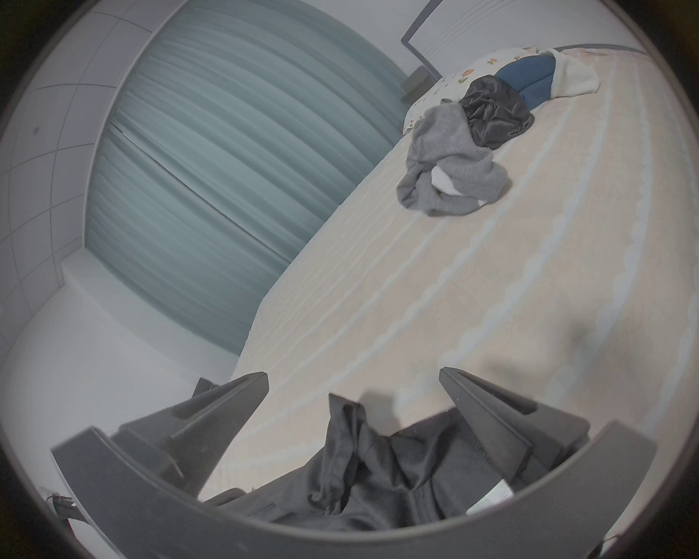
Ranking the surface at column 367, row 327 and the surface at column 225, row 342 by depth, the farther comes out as the surface at column 225, row 342.
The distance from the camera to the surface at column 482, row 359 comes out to 124 mm.
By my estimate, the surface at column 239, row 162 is 1102 mm from the camera.
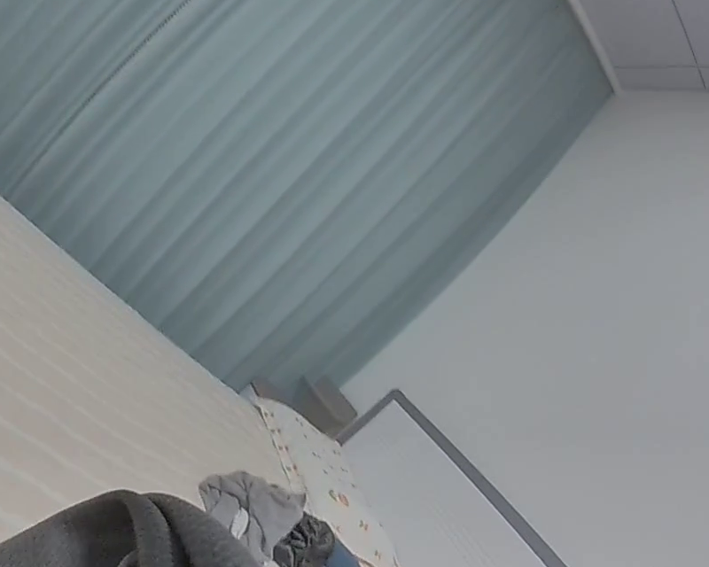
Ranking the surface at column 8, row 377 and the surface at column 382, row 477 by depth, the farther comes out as the surface at column 382, row 477.
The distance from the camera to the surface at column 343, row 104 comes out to 1851 mm.
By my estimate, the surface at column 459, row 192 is 2220 mm from the camera.
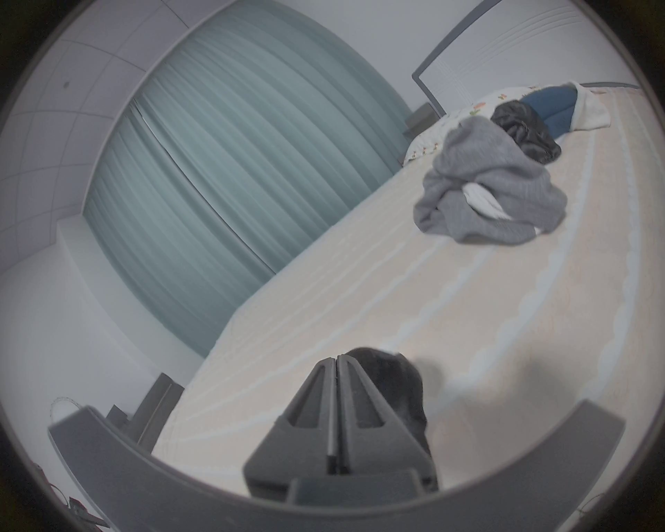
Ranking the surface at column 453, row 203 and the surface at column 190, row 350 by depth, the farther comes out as the surface at column 190, row 350.
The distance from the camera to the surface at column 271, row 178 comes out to 1184 mm.
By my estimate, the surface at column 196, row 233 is 1279 mm from the camera.
